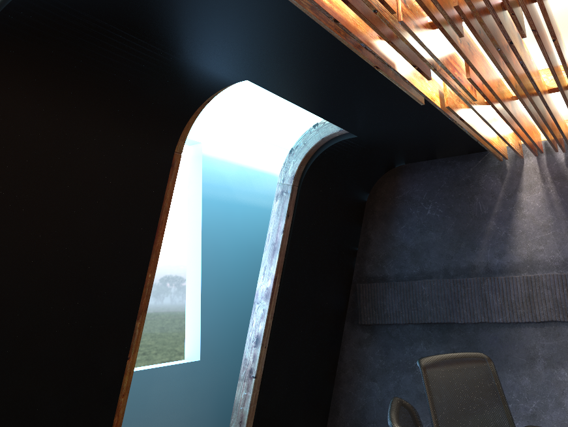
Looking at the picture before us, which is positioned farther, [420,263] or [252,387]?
[420,263]

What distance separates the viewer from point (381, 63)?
3396 mm

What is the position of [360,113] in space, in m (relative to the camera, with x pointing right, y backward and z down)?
(0.63, -4.59, -0.81)

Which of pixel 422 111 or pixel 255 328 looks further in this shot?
pixel 255 328

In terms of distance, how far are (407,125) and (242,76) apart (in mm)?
1836

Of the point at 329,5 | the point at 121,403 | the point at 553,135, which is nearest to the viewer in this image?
the point at 329,5

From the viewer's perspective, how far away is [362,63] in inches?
140

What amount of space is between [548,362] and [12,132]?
5120 mm

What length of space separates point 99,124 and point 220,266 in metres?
3.08

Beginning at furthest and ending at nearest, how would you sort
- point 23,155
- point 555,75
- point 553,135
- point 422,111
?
point 553,135 > point 422,111 > point 555,75 > point 23,155

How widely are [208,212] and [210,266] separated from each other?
1.85 ft

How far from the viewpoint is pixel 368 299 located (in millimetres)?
6710

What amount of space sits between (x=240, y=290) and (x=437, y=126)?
293 cm

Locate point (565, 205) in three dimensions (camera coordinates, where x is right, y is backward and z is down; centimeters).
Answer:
(282, -569, -8)

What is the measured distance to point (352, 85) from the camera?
13.0 ft

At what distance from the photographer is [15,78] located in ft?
9.80

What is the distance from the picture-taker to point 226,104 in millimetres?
5860

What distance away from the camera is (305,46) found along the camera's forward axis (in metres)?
3.29

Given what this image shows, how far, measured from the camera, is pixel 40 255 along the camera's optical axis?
3366 mm

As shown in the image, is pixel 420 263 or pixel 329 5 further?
pixel 420 263

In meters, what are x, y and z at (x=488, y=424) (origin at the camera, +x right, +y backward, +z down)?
(1.23, -3.58, 1.25)

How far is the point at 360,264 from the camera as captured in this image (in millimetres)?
6822

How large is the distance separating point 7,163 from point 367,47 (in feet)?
6.68
